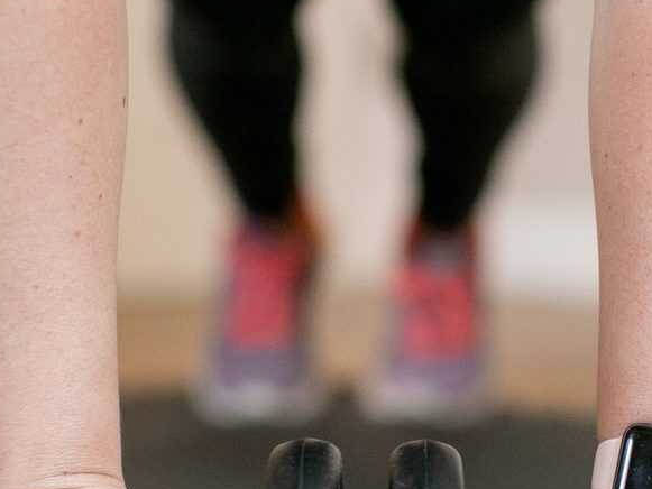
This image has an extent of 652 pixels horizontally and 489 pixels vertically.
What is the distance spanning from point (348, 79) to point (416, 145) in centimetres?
192

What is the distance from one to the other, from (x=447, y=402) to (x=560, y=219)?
1517mm

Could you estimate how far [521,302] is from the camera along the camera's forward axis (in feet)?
9.98

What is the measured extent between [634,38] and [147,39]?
241cm

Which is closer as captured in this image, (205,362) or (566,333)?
(205,362)

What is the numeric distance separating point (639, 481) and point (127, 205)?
2513 mm

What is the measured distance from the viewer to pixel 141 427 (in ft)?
5.39

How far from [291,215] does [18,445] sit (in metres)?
1.13

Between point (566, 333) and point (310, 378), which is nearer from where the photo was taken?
point (310, 378)

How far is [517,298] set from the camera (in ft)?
10.2

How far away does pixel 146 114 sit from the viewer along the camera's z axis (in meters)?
3.12

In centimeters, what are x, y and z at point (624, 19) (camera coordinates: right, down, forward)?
(14, -11, 73)

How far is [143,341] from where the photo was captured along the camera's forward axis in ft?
7.94

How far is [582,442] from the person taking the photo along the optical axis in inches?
63.1

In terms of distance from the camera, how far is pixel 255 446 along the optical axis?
155 cm

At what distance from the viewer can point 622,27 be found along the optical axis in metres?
0.73

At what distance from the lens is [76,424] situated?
693 mm

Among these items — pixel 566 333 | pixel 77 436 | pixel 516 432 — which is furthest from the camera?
pixel 566 333

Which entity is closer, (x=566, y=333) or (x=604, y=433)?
(x=604, y=433)

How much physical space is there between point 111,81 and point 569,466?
0.86m

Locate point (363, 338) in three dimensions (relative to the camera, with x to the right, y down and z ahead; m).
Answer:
(0.06, 0.15, 2.55)

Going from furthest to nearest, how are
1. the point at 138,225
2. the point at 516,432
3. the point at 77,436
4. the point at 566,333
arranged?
1. the point at 138,225
2. the point at 566,333
3. the point at 516,432
4. the point at 77,436

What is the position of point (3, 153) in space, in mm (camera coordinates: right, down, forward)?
(-144, -40, 713)
